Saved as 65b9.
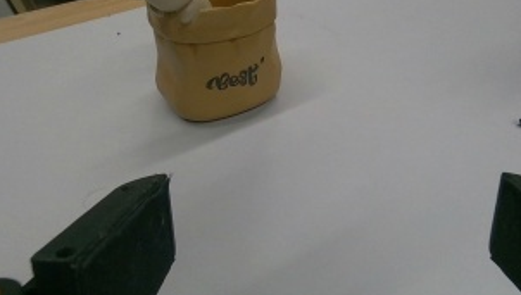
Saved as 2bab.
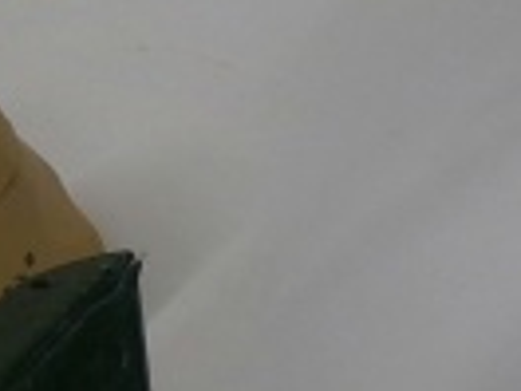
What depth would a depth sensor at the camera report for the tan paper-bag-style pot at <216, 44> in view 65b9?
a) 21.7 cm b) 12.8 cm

a

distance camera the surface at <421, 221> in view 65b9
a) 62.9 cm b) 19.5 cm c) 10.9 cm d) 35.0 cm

b

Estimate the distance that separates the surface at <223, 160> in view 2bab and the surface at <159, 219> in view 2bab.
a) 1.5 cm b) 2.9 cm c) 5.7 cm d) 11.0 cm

b

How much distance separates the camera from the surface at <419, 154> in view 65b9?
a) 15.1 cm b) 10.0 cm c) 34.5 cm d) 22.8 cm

d

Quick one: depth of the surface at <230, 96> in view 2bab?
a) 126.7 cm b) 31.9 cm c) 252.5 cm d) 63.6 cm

b

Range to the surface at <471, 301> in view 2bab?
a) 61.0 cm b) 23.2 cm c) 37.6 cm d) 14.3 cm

b

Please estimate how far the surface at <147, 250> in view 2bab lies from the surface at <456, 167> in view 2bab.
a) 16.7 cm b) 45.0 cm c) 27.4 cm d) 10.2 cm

d

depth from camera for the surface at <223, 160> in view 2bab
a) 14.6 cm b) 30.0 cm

b

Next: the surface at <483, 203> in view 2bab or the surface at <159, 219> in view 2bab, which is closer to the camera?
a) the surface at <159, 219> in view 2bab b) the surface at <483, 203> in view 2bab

b

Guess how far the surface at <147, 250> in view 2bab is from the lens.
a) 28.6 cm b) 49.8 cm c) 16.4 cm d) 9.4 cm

a

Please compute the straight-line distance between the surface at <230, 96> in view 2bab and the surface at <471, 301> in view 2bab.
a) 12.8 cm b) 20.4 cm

a

